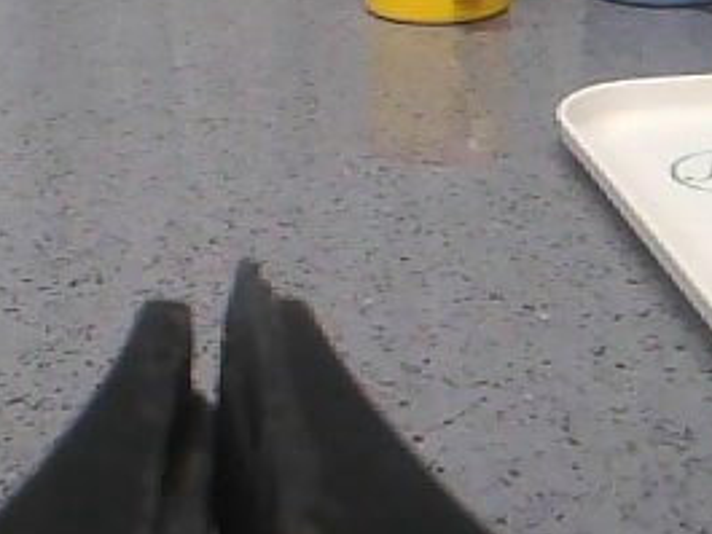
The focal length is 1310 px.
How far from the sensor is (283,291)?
0.36 metres

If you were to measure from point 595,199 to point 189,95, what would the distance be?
6.86 inches

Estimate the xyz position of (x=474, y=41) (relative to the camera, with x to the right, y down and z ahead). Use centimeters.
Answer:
(5.1, -9.6, 56.1)

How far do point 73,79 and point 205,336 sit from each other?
22.2cm

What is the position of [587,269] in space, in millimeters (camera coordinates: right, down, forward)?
(62, 0, 367)

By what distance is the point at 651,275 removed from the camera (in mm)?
364

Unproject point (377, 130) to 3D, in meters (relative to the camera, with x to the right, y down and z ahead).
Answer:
(0.008, -0.048, 0.465)

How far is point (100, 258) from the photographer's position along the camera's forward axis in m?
0.38

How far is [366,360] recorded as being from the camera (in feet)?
1.08

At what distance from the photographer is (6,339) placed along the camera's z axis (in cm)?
33.6

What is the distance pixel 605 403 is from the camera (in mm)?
308

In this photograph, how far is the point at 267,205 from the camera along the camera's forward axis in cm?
40.9

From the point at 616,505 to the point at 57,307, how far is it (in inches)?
6.06

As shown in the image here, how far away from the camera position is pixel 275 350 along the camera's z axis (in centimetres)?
10.7

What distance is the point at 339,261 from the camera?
372mm
